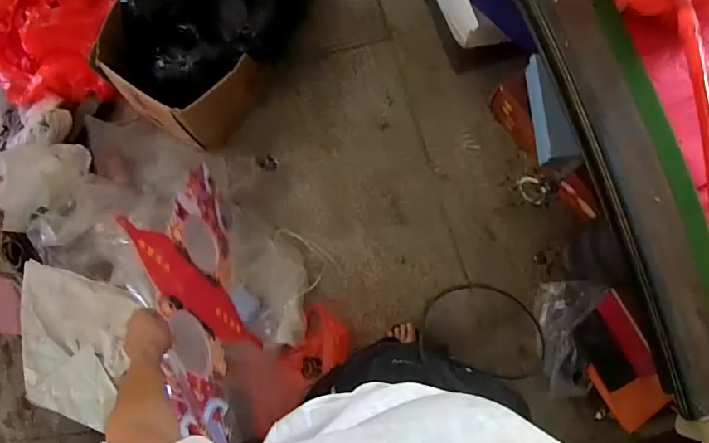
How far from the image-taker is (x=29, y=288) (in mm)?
1257

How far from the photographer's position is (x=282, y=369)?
119.0 centimetres

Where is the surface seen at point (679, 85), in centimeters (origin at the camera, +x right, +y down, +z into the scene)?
(48.6, -20.6, 64.1)

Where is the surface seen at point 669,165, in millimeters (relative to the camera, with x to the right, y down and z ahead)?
(412, -72, 580)

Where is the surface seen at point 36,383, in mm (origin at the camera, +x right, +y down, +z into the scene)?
(-982, 489, 1274)

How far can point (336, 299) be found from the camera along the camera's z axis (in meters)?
1.395

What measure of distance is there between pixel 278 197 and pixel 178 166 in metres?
0.308

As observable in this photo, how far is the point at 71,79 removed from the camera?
146.4cm

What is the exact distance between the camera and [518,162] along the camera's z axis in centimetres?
138.2

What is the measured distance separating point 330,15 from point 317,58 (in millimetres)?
154

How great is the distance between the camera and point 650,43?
2.162 feet

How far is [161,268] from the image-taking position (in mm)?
766

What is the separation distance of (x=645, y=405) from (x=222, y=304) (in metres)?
1.083

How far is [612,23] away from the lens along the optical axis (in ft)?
2.015

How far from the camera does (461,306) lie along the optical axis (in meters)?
1.304
